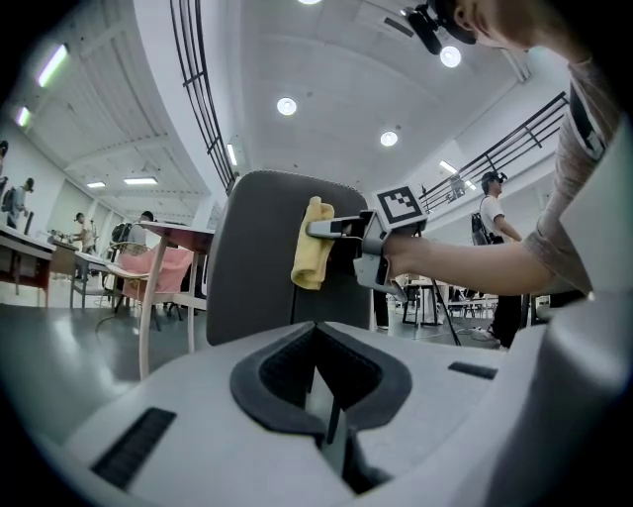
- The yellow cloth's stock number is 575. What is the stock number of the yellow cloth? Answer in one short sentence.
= The yellow cloth's stock number is 575.
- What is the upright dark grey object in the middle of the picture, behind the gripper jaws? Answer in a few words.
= A chair backrest
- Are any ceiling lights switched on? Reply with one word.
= Yes
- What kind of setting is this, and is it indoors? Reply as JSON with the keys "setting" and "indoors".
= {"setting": "large hall with tables and a high ceiling", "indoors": true}
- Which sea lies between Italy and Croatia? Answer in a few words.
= The Adriatic Sea
- At what distance from the camera does the cloth located at (310, 245) appear? Give it in feet. Leave out the unit.
= 0.8
- Please tell me the depth of the surface at (418, 179) as seen from the camera. Give it in feet. Leave out the unit.
= 17.4
- The surface at (375, 154) and the surface at (226, 259): which one is nearer to the camera?
= surface at (226, 259)
- I want to know how far the surface at (286, 144) is from the camera. Give it in feet. Leave out the unit.
= 17.4
